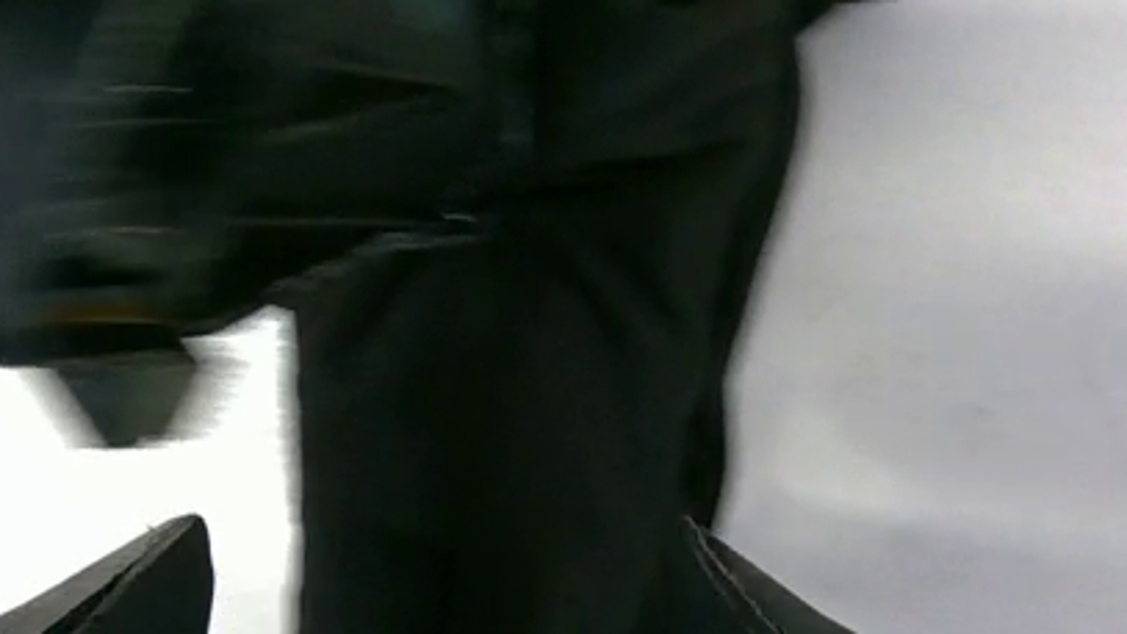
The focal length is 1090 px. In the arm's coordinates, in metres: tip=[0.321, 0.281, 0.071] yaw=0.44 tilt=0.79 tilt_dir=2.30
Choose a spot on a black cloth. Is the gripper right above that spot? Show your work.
Black cloth: pixel (516, 416)
Going straight down, the gripper lands at: (477, 512)
Gap right in the image ≈ 0.005 m
Gap up in the image ≈ 0.014 m
Image right, in the arm's axes = (cos(yaw), sin(yaw)) = (cos(0.44), sin(0.44)) = (0.905, 0.426)
Image up, in the arm's axes = (-sin(yaw), cos(yaw)) = (-0.426, 0.905)
Move = gap right × image right + gap up × image up = 0.005 × (0.905, 0.426) + 0.014 × (-0.426, 0.905) = (-0.001, 0.015) m
Goal = tip + move = (0.321, 0.281) + (-0.001, 0.015) = (0.320, 0.296) m
Length of the move = √((-0.001)² + 0.015²) = 0.015 m
Lined up (within 0.02 m)? 0.015 < 0.02, so yes
